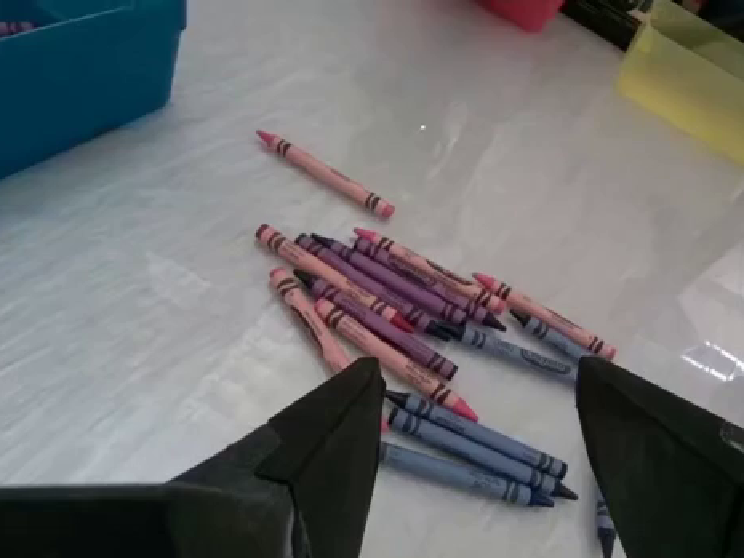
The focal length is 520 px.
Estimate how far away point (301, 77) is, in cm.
35.6
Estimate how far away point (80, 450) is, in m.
0.176
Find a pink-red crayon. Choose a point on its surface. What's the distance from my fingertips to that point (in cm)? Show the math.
Where the fingertips would meet: pixel (479, 384), depth ≈ 11.0 cm
Pink-red crayon: pixel (301, 258), depth ≈ 24.9 cm
Ahead = object depth - fingertip depth = 24.9 - 11.0 = 13.9 cm
Right of the fingertips ≈ -7.2 cm
Down from the fingertips ≈ -3.6 cm
Total distance = √(ahead² + right² + down²) = √(13.9² + (-7.2)² + (-3.6)²) = 16.1 cm
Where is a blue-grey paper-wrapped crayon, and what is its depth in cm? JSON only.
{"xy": [412, 402], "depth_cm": 22.1}
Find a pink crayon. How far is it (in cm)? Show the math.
Location: (328, 176)
Opposite edges: (258, 134), (392, 213)
Size in the image = √((392 - 258)² + (213 - 134)²) = 156 px
True size ≈ 9.0 cm
Distance from the camera = focal length · true size / size in the image = 520 · 9.0 / 156 = 30.0 cm
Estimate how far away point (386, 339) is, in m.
0.238
